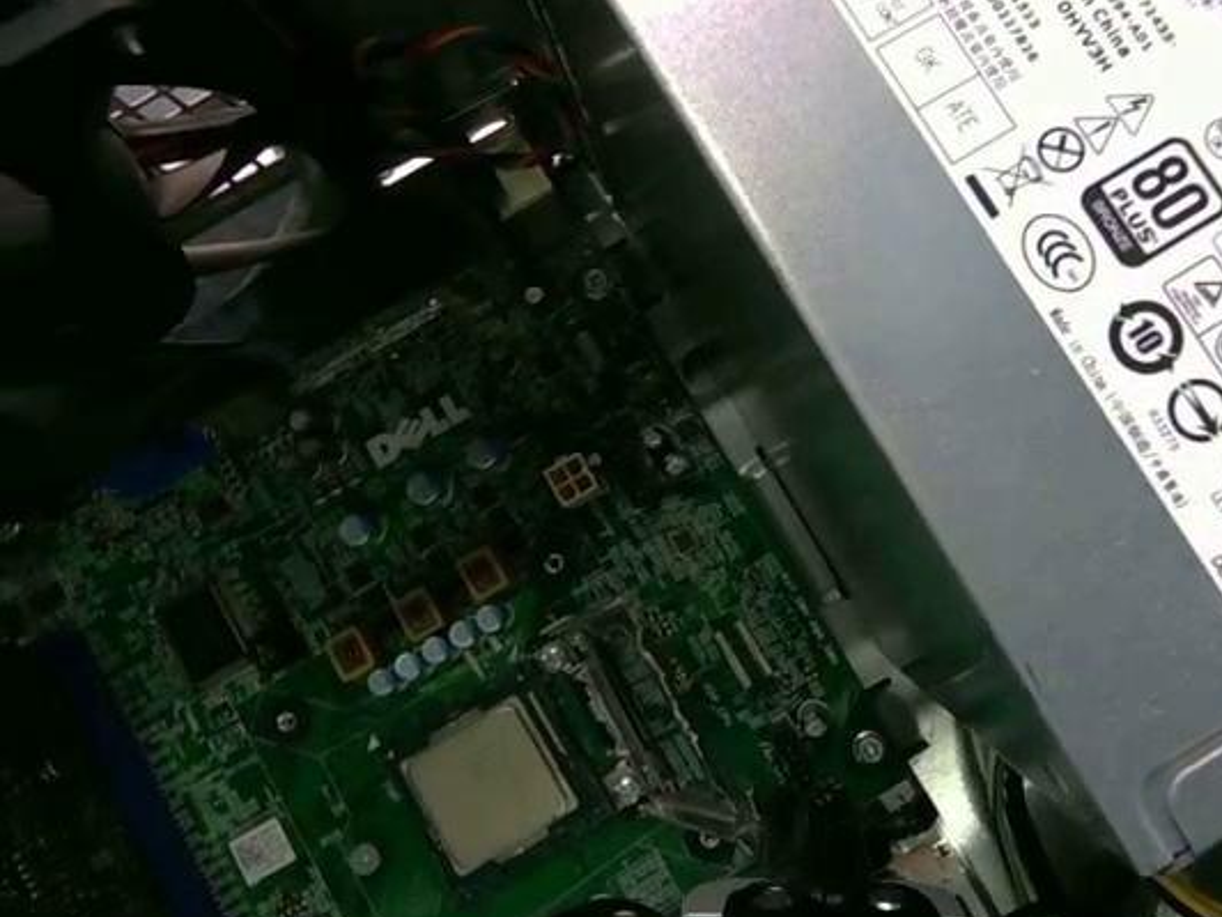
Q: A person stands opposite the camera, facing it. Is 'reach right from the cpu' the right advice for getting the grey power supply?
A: no
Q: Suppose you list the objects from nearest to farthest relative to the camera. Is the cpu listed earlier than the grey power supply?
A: no
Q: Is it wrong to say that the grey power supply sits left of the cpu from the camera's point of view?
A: yes
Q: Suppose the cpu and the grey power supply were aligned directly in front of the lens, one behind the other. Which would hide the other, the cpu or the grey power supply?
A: the grey power supply
